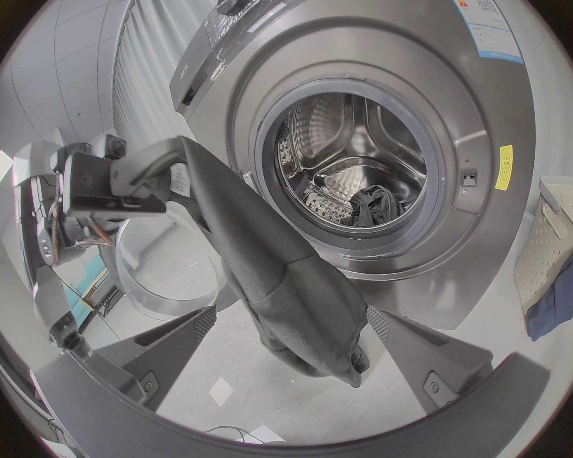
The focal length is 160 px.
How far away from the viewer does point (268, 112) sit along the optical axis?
21.3cm

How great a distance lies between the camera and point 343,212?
0.533 metres

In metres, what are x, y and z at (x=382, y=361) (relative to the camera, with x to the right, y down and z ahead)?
(0.270, 0.377, 0.336)

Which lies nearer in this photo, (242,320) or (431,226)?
(431,226)

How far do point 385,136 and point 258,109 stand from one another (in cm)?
34.5

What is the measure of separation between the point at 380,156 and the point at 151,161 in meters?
0.512

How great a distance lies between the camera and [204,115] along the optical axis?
27.3 cm

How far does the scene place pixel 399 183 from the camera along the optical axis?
43.6cm

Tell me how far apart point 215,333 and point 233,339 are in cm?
12.1

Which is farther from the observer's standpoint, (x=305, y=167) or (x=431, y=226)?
(x=305, y=167)

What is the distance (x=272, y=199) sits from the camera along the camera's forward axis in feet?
1.136

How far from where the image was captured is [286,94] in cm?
18.1

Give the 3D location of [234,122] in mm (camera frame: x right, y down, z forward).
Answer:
(-98, -200, 263)

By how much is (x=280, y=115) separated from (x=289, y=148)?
1.167 ft

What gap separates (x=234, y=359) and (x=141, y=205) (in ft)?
2.205

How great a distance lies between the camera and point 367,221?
366 mm

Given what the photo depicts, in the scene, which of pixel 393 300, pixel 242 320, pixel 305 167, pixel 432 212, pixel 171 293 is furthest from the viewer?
pixel 242 320

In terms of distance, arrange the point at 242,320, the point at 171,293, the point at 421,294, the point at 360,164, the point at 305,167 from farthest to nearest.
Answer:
1. the point at 242,320
2. the point at 305,167
3. the point at 360,164
4. the point at 171,293
5. the point at 421,294

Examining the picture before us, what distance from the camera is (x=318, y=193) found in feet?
2.015

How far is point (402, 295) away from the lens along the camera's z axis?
0.304 meters

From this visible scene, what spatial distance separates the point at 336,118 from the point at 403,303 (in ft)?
1.727

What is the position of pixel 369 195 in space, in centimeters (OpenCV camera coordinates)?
(23.2, -9.4, 41.7)

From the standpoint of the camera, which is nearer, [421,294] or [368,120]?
[421,294]
